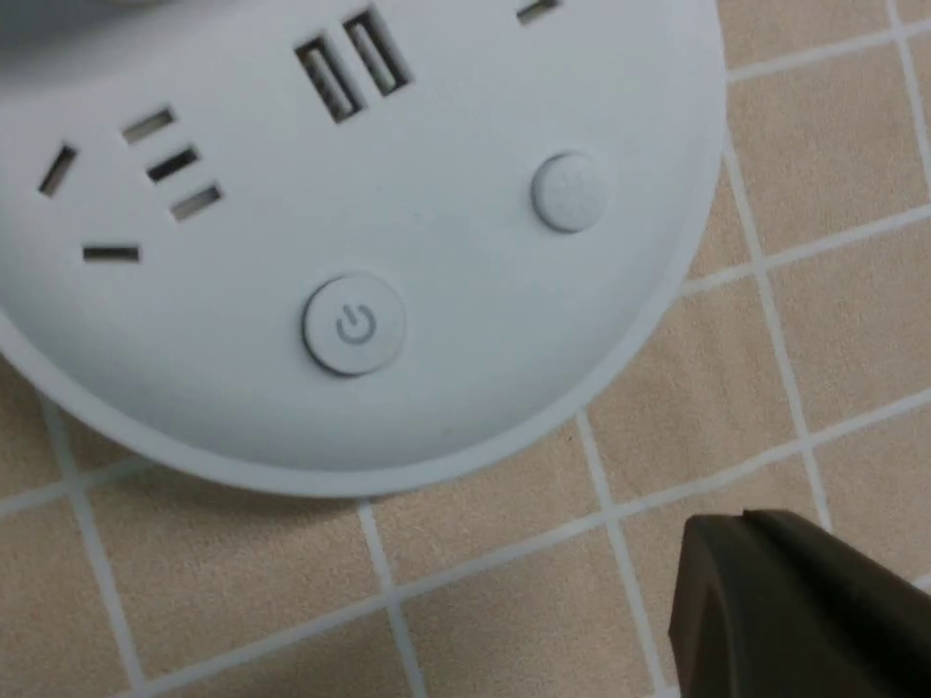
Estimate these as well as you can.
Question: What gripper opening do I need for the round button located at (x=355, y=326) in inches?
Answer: 0.6 in

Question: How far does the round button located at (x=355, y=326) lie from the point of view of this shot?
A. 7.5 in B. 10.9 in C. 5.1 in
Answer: C

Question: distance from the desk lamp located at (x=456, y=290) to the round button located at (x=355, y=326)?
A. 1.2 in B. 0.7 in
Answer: B

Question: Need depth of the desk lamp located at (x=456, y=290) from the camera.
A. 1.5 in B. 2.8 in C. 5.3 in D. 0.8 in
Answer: C

